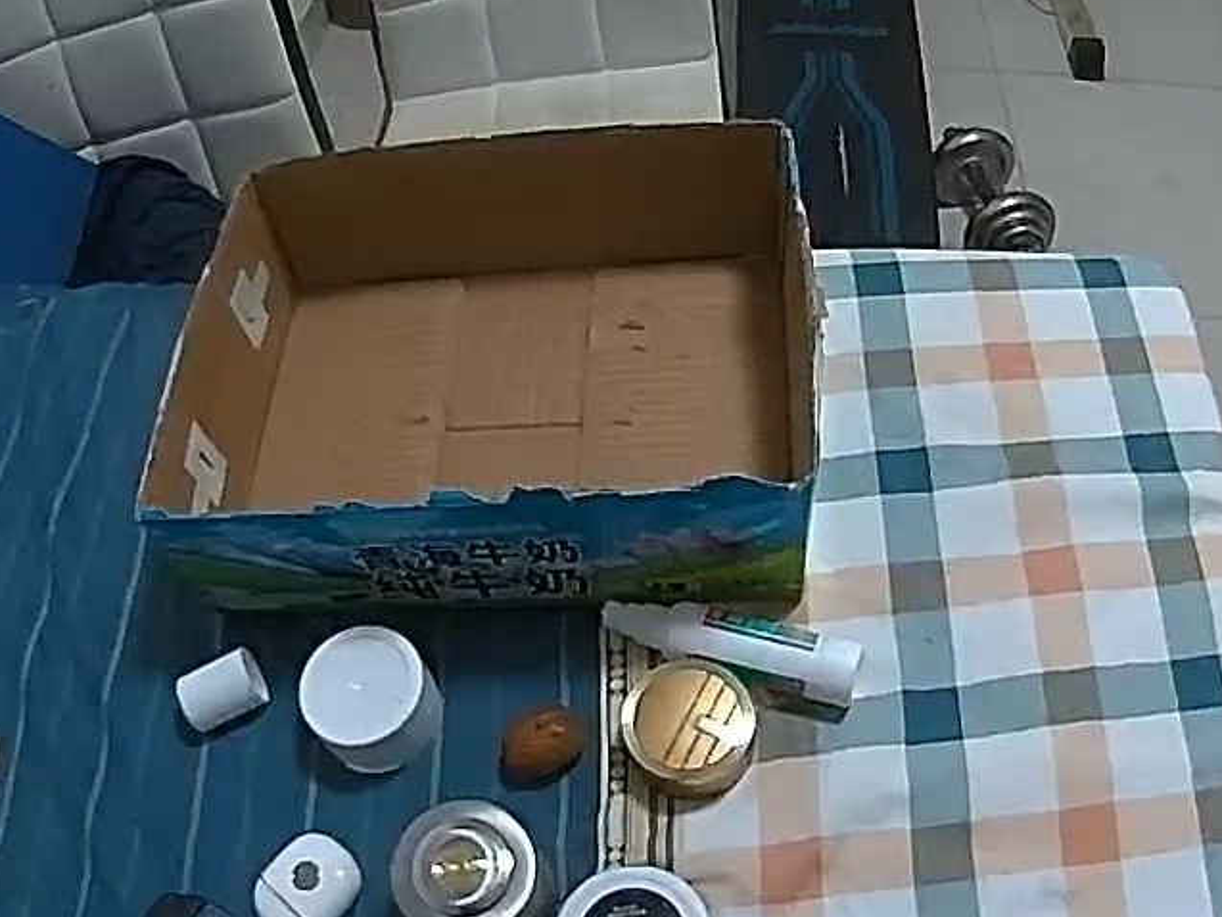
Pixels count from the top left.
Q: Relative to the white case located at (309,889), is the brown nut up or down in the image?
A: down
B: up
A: B
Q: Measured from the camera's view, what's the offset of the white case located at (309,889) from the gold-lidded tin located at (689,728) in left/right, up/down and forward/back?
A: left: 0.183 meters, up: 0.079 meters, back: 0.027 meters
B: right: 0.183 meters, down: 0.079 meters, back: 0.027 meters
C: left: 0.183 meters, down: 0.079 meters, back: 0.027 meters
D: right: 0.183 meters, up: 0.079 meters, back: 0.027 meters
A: C
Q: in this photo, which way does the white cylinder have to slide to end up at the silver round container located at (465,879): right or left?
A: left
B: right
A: B
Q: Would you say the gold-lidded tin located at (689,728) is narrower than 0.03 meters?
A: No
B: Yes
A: A
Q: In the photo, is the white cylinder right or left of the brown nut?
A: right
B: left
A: B
